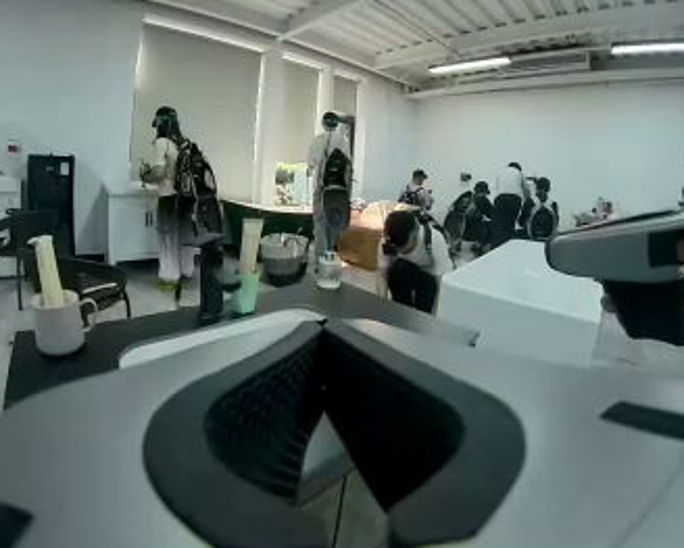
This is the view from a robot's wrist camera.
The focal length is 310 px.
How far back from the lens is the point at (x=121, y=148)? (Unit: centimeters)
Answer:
245.1 cm.
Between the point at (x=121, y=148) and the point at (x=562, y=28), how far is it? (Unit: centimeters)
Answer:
485.1 cm.
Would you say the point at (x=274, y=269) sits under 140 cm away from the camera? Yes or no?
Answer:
No.
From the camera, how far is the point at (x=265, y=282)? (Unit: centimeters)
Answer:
286.6 cm.
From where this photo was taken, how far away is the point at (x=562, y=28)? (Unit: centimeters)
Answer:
236.2 cm.
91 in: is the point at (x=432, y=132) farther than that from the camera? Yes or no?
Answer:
Yes.
